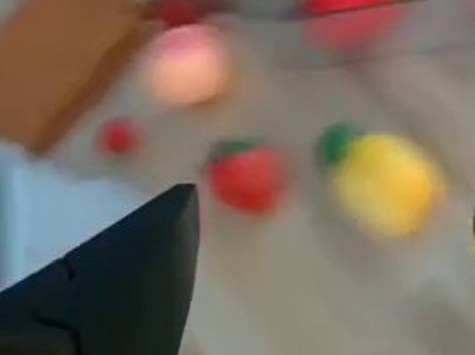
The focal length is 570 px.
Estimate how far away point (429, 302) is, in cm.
30.7
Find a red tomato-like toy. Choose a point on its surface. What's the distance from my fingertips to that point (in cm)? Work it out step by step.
Where the fingertips would meet: pixel (354, 210), depth ≈ 10.9 cm
Red tomato-like toy: pixel (245, 168), depth ≈ 32.3 cm
Forward = object depth - fingertip depth = 32.3 - 10.9 = 21.4 cm
Right of the fingertips ≈ -4.2 cm
Down from the fingertips ≈ 1.3 cm
Total distance = √(forward² + right² + down²) = √(21.4² + (-4.2)² + 1.3²) = 21.8 cm
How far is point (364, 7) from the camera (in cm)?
31.5
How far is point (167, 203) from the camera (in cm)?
9.6
